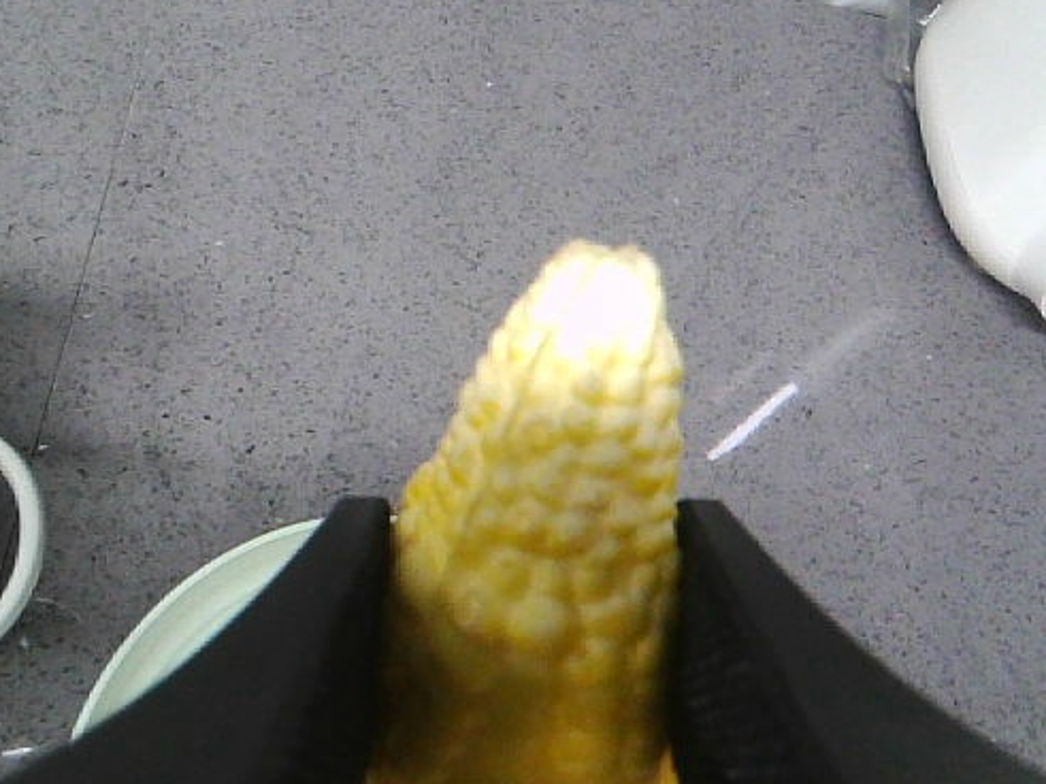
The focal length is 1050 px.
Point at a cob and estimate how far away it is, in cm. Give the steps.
Location: (531, 601)
Endpoints: (396, 548), (673, 553)
Size in pixels = sqrt((673 - 396)^2 + (553 - 548)^2) = 277 px
Physical size: about 2.8 cm
Distance = focal length * physical size / size in pixels = 1050 * 2.8 / 277 = 10.6 cm
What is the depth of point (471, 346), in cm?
47.2
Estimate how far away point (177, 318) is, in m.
0.44
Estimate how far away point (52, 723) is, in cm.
37.0
